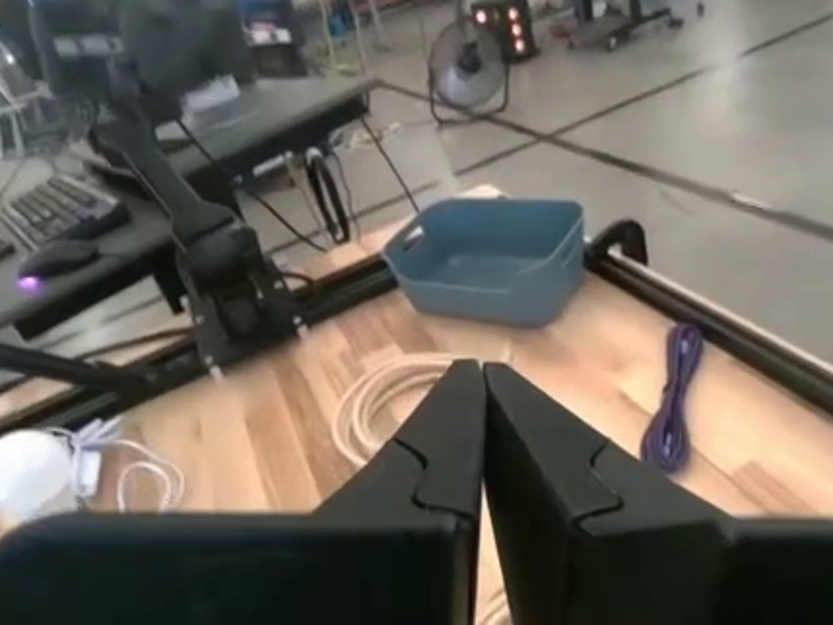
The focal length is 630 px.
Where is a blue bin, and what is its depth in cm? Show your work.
Position in the image: (484, 257)
Edges: (387, 263), (581, 263)
Size in the image = 581 - 387 = 194 px
Physical size ≈ 21.9 cm
Depth = focal length × physical size / size in the image = 630 × 21.9 / 194 = 71.1 cm
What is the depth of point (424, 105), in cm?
470.9
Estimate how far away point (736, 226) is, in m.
2.353
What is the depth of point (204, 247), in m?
0.674
